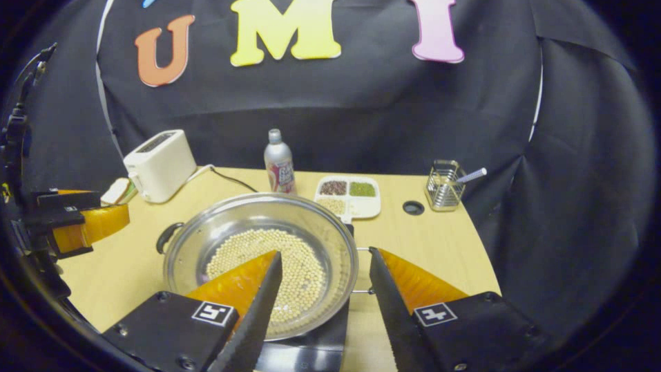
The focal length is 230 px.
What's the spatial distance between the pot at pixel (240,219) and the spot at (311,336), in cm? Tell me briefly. The distance is about 24.4 centimetres.
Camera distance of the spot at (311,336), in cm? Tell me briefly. Looks like 22.9 centimetres.
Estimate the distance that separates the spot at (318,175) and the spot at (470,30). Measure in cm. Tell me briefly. approx 72.4 centimetres
